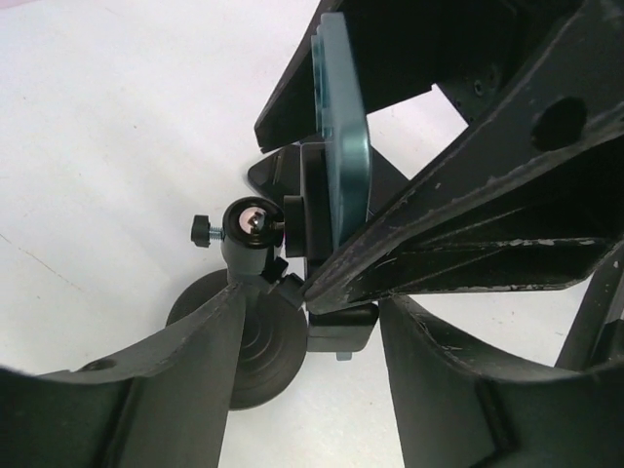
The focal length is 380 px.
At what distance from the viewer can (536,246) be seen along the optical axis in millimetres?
109

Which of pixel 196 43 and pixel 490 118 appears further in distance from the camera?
pixel 196 43

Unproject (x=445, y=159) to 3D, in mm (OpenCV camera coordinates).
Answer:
(28, -17, 82)

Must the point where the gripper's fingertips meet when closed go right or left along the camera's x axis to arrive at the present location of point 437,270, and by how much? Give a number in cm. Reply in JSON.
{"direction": "right", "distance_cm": 3.7}

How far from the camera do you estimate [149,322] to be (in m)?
0.299

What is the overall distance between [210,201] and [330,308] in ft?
0.906

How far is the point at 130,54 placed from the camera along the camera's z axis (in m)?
0.443

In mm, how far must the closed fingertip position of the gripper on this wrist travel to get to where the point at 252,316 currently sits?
172

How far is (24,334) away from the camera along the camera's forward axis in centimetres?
27.6

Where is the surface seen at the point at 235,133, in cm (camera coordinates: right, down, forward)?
(-8.7, -11.4, 41.6)

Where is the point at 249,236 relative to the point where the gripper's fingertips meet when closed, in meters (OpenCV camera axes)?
(-0.026, -0.018, 0.011)

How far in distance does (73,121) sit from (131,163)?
78 millimetres

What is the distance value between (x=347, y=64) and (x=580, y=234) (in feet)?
0.241

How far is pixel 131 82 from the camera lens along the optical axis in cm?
42.1

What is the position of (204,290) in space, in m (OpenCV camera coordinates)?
(-0.091, 0.043, 0.312)

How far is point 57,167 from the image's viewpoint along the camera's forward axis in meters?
0.350

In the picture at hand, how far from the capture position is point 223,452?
266 mm

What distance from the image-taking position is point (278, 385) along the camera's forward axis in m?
0.288

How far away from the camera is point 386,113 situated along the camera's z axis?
48.3 centimetres

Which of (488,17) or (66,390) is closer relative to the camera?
(66,390)

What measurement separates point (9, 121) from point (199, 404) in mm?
411

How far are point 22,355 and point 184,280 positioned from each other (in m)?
0.121

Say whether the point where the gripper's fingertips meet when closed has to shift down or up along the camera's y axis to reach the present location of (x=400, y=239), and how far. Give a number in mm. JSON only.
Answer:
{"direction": "up", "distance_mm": 17}

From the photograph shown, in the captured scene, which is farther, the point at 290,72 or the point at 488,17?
the point at 290,72

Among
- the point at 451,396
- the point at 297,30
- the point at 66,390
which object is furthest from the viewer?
the point at 297,30

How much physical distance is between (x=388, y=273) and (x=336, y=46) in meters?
0.066

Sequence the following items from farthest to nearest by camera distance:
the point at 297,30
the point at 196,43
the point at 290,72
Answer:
1. the point at 297,30
2. the point at 196,43
3. the point at 290,72
